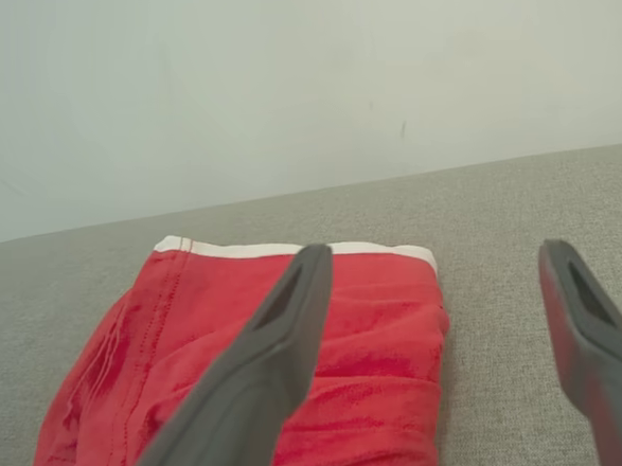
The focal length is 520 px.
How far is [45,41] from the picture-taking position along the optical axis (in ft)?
2.457

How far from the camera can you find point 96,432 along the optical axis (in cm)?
22.6

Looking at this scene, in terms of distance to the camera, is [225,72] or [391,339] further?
[225,72]

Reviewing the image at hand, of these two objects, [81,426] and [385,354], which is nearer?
[385,354]

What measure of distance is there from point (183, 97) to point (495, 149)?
0.398 m

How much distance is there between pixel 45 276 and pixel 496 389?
425 millimetres

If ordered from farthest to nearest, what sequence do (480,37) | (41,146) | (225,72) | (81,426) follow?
(41,146)
(225,72)
(480,37)
(81,426)

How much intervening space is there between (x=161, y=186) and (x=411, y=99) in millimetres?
375

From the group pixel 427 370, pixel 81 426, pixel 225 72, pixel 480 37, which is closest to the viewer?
pixel 427 370

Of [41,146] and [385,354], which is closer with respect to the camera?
[385,354]

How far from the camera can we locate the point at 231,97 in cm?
70.0

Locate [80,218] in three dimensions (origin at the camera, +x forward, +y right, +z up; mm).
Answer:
(863, -325, 20)

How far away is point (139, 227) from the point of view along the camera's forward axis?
1.884 ft

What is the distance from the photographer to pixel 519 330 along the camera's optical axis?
9.58 inches

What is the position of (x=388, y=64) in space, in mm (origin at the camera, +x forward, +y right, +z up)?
(614, 90, 201)

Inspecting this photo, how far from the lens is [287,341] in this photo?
8.9 cm

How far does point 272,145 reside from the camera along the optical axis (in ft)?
2.335

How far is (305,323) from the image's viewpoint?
0.095 m

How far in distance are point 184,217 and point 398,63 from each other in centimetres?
29.3

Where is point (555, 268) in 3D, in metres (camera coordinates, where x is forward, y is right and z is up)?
(0.093, 0.047, -0.007)

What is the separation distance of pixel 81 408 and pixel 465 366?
16.5 centimetres

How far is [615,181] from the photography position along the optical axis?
1.117 feet

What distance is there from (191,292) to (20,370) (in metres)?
0.156
